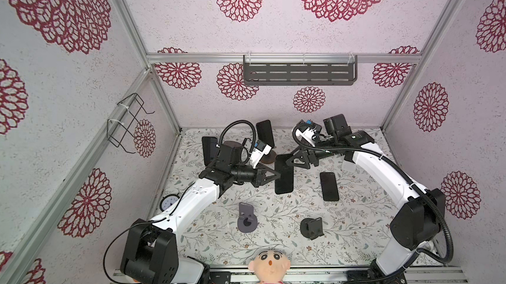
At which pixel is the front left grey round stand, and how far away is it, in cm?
(247, 221), 84.6 cm
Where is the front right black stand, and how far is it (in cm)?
(309, 225), 80.3 cm
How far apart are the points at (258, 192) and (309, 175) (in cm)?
25.4
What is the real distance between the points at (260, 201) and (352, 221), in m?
0.394
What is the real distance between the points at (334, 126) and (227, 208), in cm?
57.0
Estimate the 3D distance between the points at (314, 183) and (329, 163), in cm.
14.8
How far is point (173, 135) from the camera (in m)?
1.267
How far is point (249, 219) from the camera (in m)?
0.849
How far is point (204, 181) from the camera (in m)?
0.583
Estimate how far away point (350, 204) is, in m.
0.951
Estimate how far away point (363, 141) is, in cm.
59.8
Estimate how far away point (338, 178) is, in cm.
103.7
